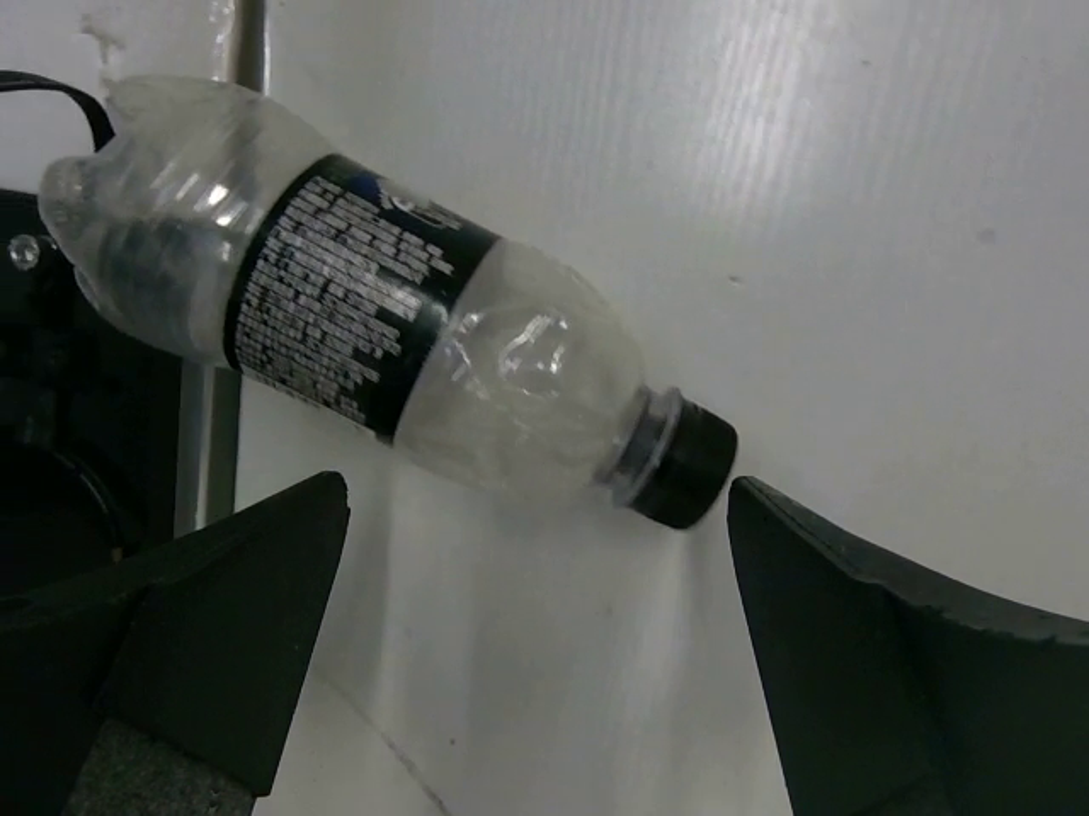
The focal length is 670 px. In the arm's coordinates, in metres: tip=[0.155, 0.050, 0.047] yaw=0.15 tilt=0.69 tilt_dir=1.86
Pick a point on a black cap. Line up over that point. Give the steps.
Black cap: at (686, 483)
Spot straight below the gripper: (533, 488)
Offset right in the picture ≈ 0.034 m
Offset up in the picture ≈ 0.001 m
Picture right, in the arm's axes = (cos(yaw), sin(yaw)) = (cos(0.15), sin(0.15)) = (0.989, 0.149)
Picture up, in the arm's axes = (-sin(yaw), cos(yaw)) = (-0.149, 0.989)
Move = offset right * picture right + offset up * picture up = 0.034 * (0.989, 0.149) + 0.001 * (-0.149, 0.989) = (0.033, 0.006) m
New position = tip + move = (0.155, 0.050) + (0.033, 0.006) = (0.188, 0.056) m
Length of the move = sqrt(0.033^2 + 0.006^2) = 0.034 m
Lined up to begin with (within 0.02 m)? 0.034 >= 0.02, so no
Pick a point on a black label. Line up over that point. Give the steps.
Black label: at (358, 267)
Spot straight below the gripper: (533, 488)
Offset right in the picture ≈ -0.032 m
Offset up in the picture ≈ 0.048 m
Picture right, in the arm's axes = (cos(yaw), sin(yaw)) = (cos(0.15), sin(0.15)) = (0.989, 0.149)
Picture up, in the arm's axes = (-sin(yaw), cos(yaw)) = (-0.149, 0.989)
Move = offset right * picture right + offset up * picture up = -0.032 * (0.989, 0.149) + 0.048 * (-0.149, 0.989) = (-0.039, 0.043) m
New position = tip + move = (0.155, 0.050) + (-0.039, 0.043) = (0.116, 0.093) m
Length of the move = sqrt((-0.039)^2 + 0.043^2) = 0.058 m
Lined up to begin with (within 0.02 m)? 0.058 >= 0.02, so no
